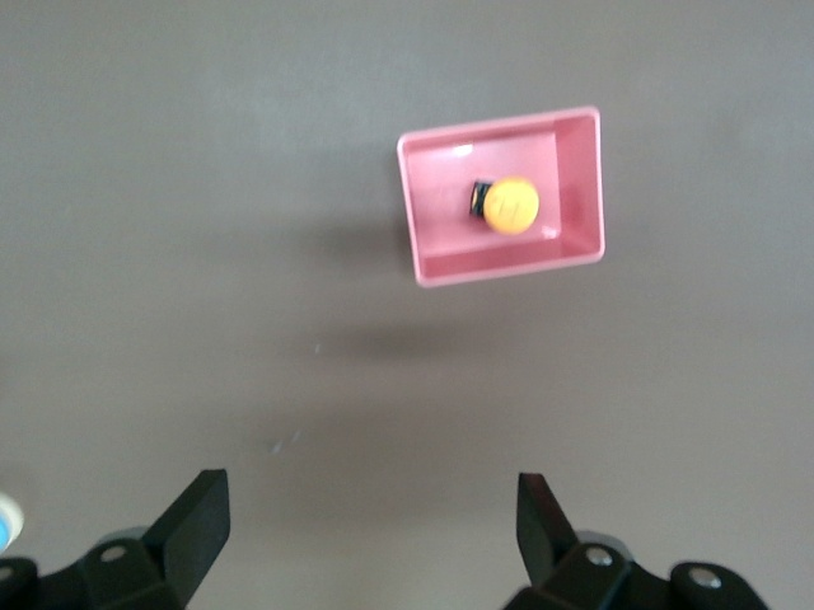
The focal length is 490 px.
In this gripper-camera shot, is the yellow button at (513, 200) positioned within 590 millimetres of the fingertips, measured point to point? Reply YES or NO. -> YES
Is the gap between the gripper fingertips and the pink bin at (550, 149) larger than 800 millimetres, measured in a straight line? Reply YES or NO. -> NO
